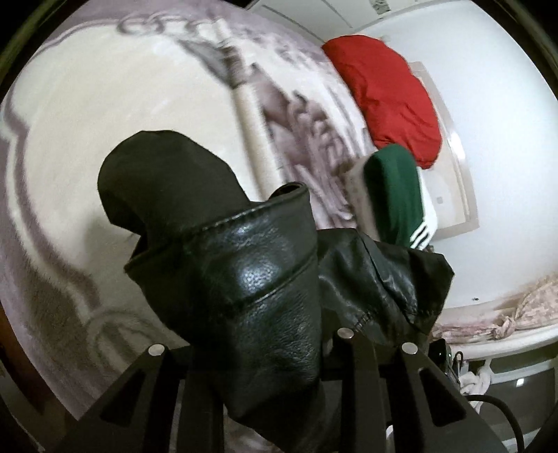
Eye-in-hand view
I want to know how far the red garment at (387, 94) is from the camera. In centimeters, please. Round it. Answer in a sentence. The red garment at (387, 94) has a depth from the camera of 78 cm.
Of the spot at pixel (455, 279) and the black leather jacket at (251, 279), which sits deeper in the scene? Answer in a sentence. Of the spot at pixel (455, 279) and the black leather jacket at (251, 279), the one farther from the camera is the spot at pixel (455, 279).
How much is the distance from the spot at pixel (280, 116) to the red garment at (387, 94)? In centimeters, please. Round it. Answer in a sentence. The Euclidean distance from the spot at pixel (280, 116) to the red garment at (387, 94) measures 83 cm.
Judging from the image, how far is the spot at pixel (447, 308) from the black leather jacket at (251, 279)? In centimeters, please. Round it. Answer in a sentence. The vector from the spot at pixel (447, 308) to the black leather jacket at (251, 279) has a length of 202 cm.
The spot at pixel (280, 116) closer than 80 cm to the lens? yes
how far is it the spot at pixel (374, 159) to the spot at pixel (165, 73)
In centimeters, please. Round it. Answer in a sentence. The spot at pixel (374, 159) and the spot at pixel (165, 73) are 46 cm apart.
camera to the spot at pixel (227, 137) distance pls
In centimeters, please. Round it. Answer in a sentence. From where the picture was taken, the spot at pixel (227, 137) is about 27 cm away.
